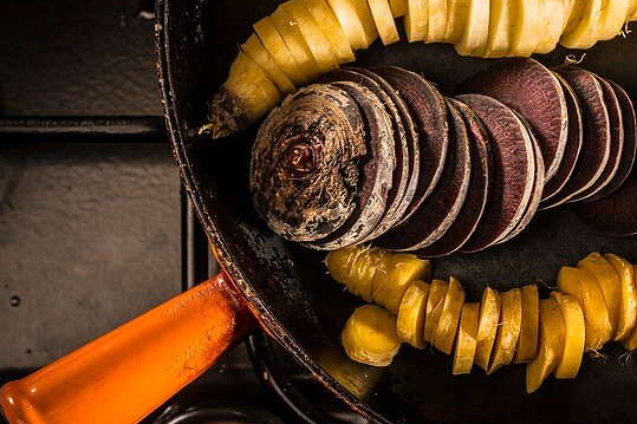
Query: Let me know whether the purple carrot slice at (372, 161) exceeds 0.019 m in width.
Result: yes
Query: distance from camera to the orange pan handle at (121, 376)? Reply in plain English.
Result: Approximately 0.377 m.
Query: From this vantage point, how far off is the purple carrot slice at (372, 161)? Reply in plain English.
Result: 0.403 m from the camera.
